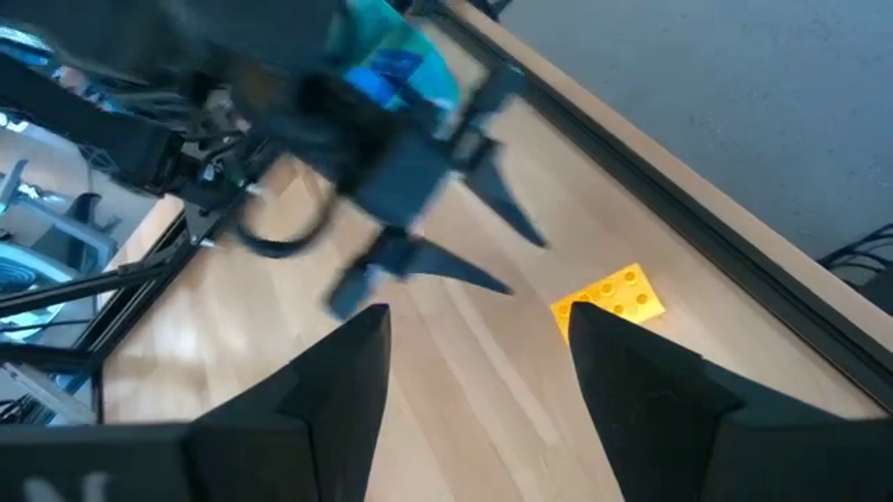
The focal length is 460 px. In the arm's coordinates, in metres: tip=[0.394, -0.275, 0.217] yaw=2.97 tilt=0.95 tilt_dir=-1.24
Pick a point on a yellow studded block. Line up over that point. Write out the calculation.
Yellow studded block: at (621, 293)
Going straight down, the gripper lands at: (667, 408)
Error right in the image ≈ -0.014 m
Error up in the image ≈ 0.073 m
Image right, in the arm's axes = (cos(yaw), sin(yaw)) = (cos(2.97), sin(2.97)) = (-0.985, 0.171)
Image up, in the arm's axes = (-sin(yaw), cos(yaw)) = (-0.171, -0.985)
Move = error right × image right + error up × image up = -0.014 × (-0.985, 0.171) + 0.073 × (-0.171, -0.985) = (0.001, -0.074) m
New position = tip + move = (0.394, -0.275) + (0.001, -0.074) = (0.395, -0.349) m
Distance to move = √(0.001² + (-0.074)²) = 0.074 m
Lined up to begin with (within 0.02 m)? 0.074 ≥ 0.02, so no
